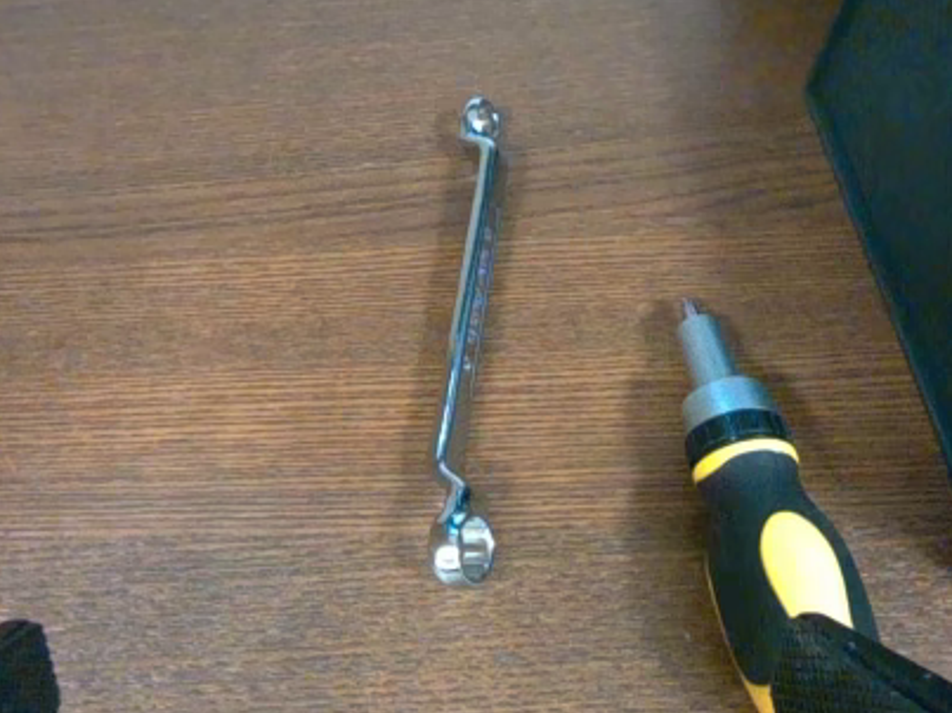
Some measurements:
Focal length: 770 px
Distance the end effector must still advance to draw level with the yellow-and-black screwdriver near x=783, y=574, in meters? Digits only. 0.055
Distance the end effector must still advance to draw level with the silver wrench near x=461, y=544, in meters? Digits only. 0.086
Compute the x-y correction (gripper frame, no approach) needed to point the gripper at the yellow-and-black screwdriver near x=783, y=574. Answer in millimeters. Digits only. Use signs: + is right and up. 76, -32
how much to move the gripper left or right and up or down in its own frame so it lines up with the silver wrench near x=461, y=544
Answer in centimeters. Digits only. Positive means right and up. 1.1, -4.8
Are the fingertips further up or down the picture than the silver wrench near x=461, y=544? down
